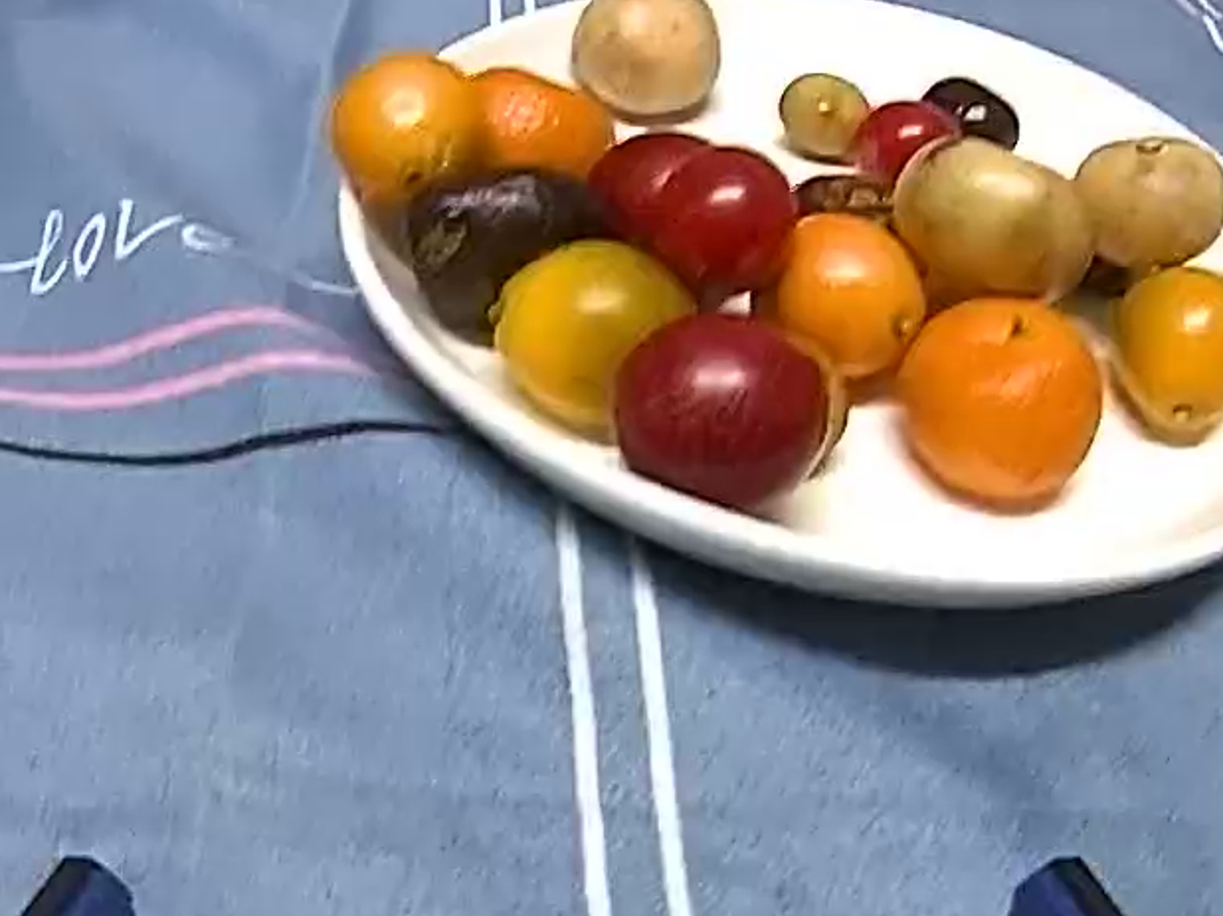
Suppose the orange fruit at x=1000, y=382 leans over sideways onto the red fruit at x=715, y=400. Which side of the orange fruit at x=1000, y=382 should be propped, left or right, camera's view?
left
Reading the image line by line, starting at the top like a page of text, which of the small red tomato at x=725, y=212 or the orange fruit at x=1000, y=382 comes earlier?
the small red tomato
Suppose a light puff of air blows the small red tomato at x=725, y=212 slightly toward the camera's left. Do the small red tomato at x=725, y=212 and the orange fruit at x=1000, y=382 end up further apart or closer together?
further apart
